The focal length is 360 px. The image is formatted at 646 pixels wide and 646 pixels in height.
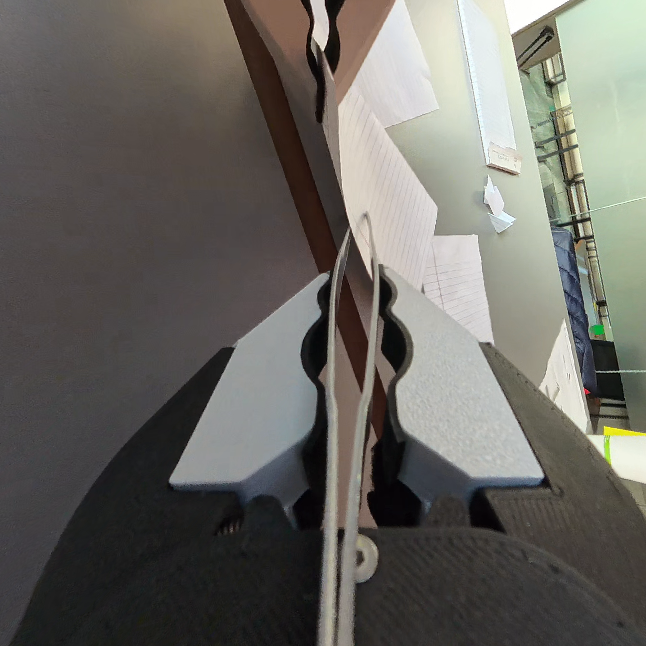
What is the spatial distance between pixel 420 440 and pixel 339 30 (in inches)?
5.91

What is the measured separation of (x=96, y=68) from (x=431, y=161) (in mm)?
255

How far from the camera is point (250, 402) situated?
82 mm

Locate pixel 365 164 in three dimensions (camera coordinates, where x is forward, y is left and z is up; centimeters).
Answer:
(23.8, -3.0, 10.7)

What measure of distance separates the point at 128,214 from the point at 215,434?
0.10m

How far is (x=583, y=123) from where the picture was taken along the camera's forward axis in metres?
1.58

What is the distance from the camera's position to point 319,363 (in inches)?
4.22

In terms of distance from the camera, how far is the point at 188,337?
0.15m

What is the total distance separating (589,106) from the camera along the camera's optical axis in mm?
1541

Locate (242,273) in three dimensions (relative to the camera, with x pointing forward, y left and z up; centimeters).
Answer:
(16.8, 3.5, 2.3)

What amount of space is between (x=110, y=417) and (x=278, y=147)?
0.471 feet

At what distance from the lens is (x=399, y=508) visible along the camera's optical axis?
224 millimetres

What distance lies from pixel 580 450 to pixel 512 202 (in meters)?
0.49

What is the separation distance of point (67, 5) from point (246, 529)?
174mm

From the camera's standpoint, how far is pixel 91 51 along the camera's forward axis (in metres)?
0.13

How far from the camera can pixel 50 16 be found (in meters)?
0.13

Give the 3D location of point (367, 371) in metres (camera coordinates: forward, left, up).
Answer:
(0.107, -0.014, -0.014)

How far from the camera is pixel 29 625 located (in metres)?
0.05
